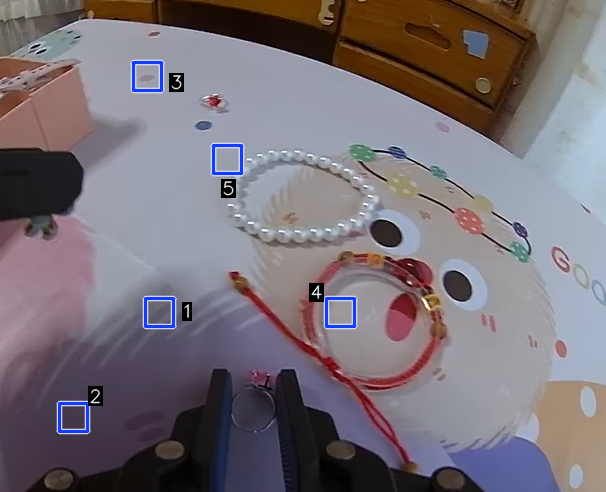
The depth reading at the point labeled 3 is 250mm.
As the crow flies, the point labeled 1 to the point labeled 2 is 55mm.
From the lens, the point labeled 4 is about 150mm away.
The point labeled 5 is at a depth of 197mm.
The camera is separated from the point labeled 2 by 103mm.
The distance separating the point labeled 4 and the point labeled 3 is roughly 237mm.
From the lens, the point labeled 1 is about 136mm away.
